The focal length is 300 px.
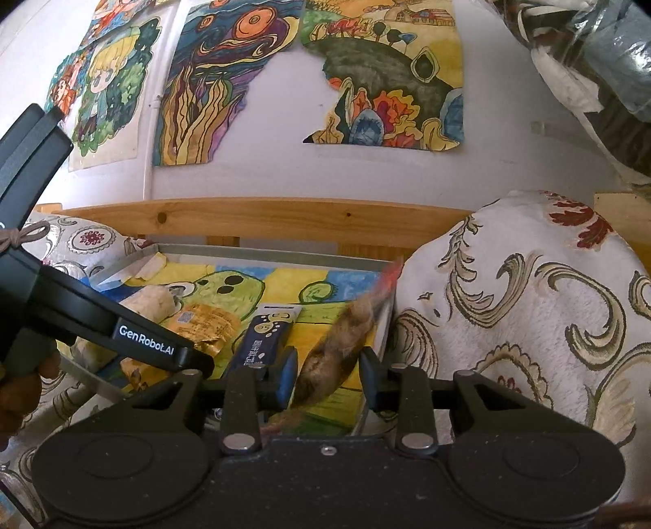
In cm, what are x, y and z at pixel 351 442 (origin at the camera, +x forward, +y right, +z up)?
(5.6, 0.5, -3.3)

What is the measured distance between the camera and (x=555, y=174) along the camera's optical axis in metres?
0.363

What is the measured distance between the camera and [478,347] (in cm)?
16.2

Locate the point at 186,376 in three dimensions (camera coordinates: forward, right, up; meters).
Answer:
(0.083, -0.044, -0.029)

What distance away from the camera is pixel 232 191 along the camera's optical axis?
1.478ft

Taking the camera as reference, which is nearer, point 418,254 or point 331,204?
point 418,254

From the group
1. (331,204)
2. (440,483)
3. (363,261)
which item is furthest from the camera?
(331,204)

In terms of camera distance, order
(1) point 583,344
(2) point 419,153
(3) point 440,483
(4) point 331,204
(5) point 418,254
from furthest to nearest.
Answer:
(2) point 419,153 > (4) point 331,204 > (5) point 418,254 > (1) point 583,344 > (3) point 440,483

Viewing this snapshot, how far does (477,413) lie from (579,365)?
0.081 metres

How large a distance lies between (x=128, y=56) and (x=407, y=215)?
676 millimetres

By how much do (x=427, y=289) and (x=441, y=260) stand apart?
3.7 cm

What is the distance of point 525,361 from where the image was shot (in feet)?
0.402

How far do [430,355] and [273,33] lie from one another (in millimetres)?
528

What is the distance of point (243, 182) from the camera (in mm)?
445

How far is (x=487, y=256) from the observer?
0.688ft

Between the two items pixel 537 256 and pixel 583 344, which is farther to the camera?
pixel 537 256

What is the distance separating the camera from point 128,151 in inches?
18.04

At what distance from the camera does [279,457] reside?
0.170 ft

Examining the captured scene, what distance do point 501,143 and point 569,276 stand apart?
0.339 meters

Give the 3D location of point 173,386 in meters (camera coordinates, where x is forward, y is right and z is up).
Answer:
(0.075, -0.044, -0.030)

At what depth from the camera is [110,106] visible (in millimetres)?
443

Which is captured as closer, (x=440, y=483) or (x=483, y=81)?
(x=440, y=483)

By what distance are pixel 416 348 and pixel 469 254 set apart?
0.318 feet
